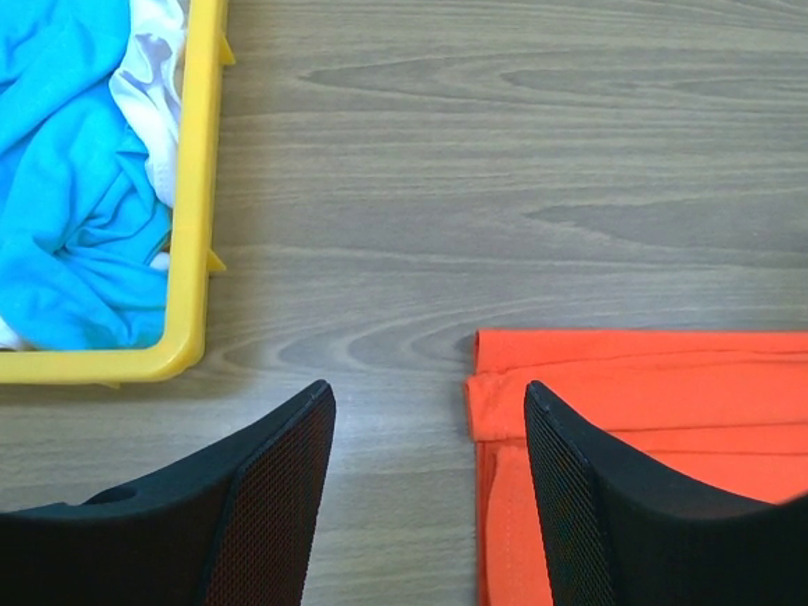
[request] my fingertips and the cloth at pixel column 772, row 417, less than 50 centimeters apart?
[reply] yes
